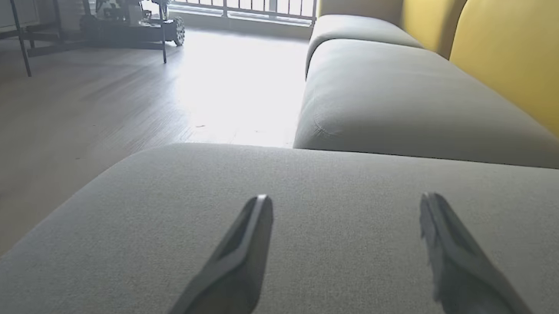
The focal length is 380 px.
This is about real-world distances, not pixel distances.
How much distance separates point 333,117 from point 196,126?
918mm

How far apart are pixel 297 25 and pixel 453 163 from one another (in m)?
3.074

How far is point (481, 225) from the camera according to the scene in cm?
34.8

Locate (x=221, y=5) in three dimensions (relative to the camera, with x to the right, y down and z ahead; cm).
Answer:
(-53.8, -142.9, 359.9)

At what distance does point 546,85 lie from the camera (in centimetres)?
81.9

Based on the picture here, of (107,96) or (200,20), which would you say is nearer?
(107,96)

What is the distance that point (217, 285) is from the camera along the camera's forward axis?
0.247 ft

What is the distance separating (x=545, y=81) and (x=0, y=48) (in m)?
2.864

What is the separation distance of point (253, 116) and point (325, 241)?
136.4 cm

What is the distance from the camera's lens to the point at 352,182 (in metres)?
0.428

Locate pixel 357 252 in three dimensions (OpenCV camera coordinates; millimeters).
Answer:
(67, 83, 319)

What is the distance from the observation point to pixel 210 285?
7.6cm

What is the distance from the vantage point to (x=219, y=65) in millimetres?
2378

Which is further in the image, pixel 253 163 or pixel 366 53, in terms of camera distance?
pixel 366 53

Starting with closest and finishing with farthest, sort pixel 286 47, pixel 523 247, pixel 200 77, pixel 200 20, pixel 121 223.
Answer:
pixel 523 247
pixel 121 223
pixel 200 77
pixel 286 47
pixel 200 20

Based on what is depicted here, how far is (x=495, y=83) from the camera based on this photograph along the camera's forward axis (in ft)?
3.545

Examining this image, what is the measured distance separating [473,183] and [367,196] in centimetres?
14.1

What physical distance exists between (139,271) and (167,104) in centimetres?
151.4

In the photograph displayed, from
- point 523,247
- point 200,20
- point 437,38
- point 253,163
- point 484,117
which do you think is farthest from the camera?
point 200,20

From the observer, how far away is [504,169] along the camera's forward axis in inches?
18.49

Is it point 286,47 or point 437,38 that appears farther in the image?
point 286,47

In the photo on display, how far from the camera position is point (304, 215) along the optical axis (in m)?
0.371

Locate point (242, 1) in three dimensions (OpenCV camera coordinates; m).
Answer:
(-0.346, -1.473, 3.570)
